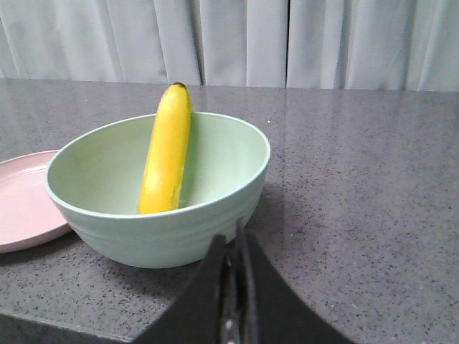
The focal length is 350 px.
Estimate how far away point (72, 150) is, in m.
0.345
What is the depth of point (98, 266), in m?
0.334
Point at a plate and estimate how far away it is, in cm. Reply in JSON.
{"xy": [32, 221], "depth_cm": 39.4}
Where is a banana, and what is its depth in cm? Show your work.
Location: (165, 165)
Opposite edges: (149, 146), (186, 152)
Span in the image = √((186 - 149)² + (152 - 146)²) = 37 px
Physical span ≈ 3.7 cm
Depth = focal length × physical span / span in the image = 350 × 3.7 / 37 = 35.0 cm
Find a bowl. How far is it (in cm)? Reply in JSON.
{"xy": [95, 175], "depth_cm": 36.8}
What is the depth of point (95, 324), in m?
0.280
